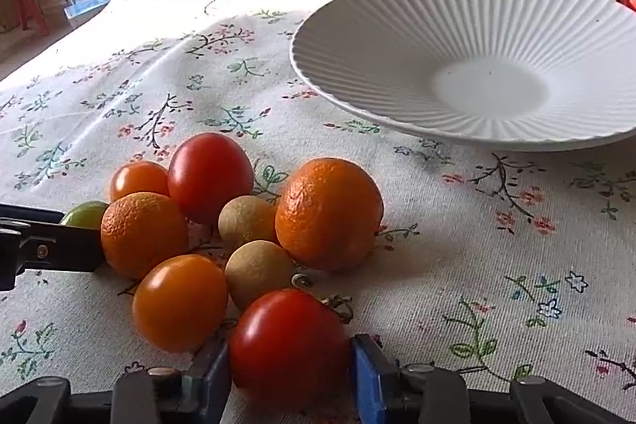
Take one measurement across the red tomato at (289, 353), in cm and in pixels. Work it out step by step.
Actual span ≈ 3.1 cm
Edge pixels: (274, 290), (303, 407)
Span in pixels = √((303 - 274)² + (407 - 290)²) = 121 px
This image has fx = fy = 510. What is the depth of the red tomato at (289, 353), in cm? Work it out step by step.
Depth = focal length × actual span / span in pixels = 510 × 3.1 / 121 = 13.1 cm
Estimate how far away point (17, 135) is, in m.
0.320
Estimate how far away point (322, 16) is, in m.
0.268
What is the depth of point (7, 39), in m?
1.691
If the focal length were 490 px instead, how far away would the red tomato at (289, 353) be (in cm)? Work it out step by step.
Depth = focal length × actual span / span in pixels = 490 × 3.1 / 121 = 12.6 cm
